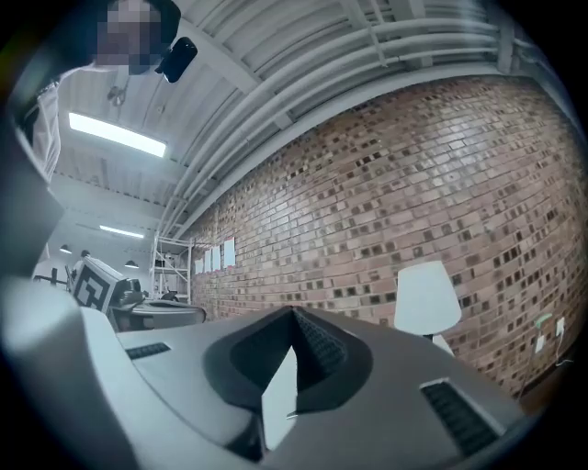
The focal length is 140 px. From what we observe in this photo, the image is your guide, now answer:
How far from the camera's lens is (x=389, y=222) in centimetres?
61.6

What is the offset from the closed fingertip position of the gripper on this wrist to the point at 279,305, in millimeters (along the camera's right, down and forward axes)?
(-87, 436, 768)

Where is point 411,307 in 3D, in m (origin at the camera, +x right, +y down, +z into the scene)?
(0.320, 0.201, 0.282)

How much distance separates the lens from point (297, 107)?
4.115ft

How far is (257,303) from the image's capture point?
0.983 metres

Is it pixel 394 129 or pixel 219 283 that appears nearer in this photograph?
pixel 394 129

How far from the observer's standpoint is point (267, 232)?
3.515 ft

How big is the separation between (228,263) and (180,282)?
187.5cm

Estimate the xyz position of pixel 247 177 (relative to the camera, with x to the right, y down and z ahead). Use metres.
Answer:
(-0.506, -0.616, 1.422)

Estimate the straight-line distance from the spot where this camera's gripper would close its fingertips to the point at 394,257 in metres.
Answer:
0.680

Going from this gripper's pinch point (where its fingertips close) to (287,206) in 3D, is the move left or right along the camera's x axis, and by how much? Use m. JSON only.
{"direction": "left", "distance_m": 0.041}

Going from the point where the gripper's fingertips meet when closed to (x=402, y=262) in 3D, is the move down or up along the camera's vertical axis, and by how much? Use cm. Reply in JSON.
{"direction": "down", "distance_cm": 8.7}

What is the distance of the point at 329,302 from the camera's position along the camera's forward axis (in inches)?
27.72

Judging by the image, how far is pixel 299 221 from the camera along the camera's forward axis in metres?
0.928

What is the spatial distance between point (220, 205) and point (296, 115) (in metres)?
1.464

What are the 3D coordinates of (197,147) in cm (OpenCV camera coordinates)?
(-131.0, -118.2, 148.9)

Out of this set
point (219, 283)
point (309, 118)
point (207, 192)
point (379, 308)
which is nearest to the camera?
point (379, 308)

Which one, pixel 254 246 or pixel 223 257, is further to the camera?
pixel 223 257

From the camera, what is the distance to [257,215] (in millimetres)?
1183

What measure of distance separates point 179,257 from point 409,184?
3.569 m

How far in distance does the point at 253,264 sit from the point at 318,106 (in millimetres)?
1660

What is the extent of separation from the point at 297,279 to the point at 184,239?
283.2cm

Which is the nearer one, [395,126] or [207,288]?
[395,126]

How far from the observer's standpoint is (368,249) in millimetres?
651

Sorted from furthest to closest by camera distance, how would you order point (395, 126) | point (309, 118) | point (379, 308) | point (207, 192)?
1. point (207, 192)
2. point (309, 118)
3. point (395, 126)
4. point (379, 308)

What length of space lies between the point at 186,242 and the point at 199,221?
17.11 inches

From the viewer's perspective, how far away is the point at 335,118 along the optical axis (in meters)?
0.925
